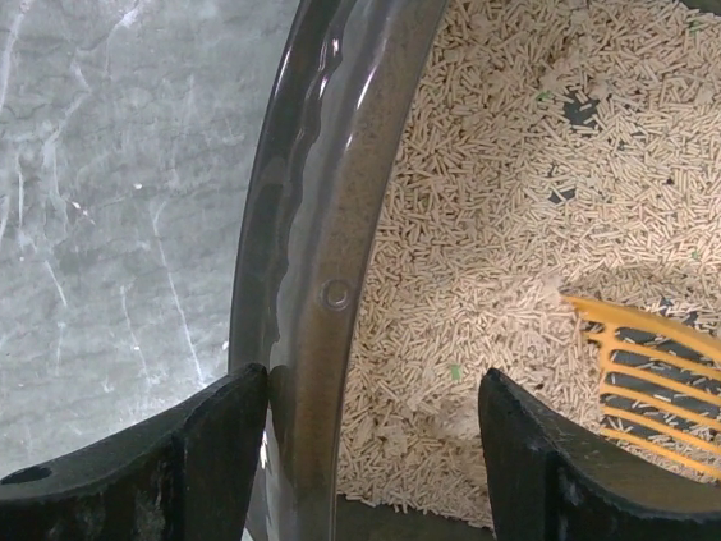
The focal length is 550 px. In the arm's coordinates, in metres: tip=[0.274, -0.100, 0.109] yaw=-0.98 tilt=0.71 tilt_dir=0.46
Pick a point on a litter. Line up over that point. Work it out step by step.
Litter: pixel (620, 166)
Going straight down, the gripper lands at: (358, 320)
Offset right in the image ≈ 0.112 m
Offset up in the image ≈ 0.062 m
Image right, in the arm's axes = (cos(yaw), sin(yaw)) = (cos(-0.98), sin(-0.98)) = (0.557, -0.830)
Image up, in the arm's axes = (-sin(yaw), cos(yaw)) = (0.830, 0.557)
Move = offset right × image right + offset up × image up = 0.112 × (0.557, -0.830) + 0.062 × (0.830, 0.557) = (0.114, -0.058) m
Target = tip + move = (0.274, -0.100) + (0.114, -0.058) = (0.388, -0.158) m
Distance to move = √(0.114² + (-0.058)²) = 0.128 m
Already lined up (within 0.02 m)? 0.128 ≥ 0.02, so no
